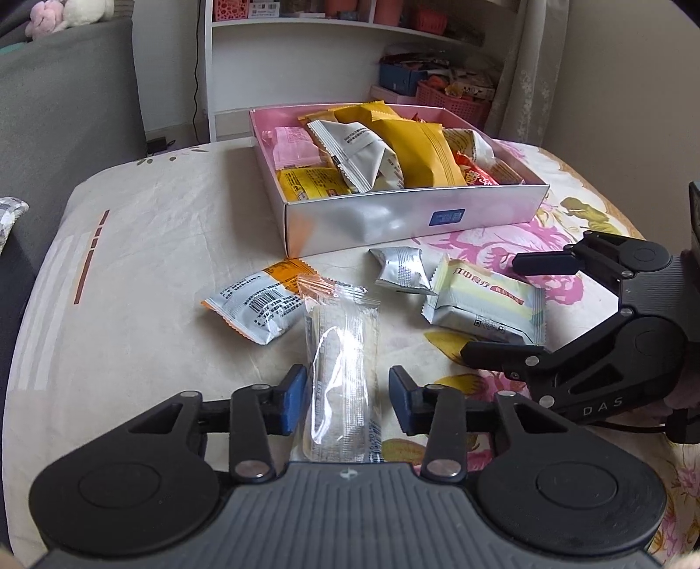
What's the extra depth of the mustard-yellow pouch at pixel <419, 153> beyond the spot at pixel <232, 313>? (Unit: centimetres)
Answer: Approx. 7.5 centimetres.
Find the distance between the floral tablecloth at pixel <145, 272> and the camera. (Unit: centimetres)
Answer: Approx. 19.9 centimetres.
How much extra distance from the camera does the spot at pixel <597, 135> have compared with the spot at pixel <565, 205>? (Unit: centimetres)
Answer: Approx. 33.9 centimetres.
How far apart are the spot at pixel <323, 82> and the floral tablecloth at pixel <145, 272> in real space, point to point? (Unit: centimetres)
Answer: Approx. 116.4 centimetres.
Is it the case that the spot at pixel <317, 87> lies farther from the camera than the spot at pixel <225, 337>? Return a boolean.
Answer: True
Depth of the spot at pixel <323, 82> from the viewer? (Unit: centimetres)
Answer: Approx. 104.3 centimetres.
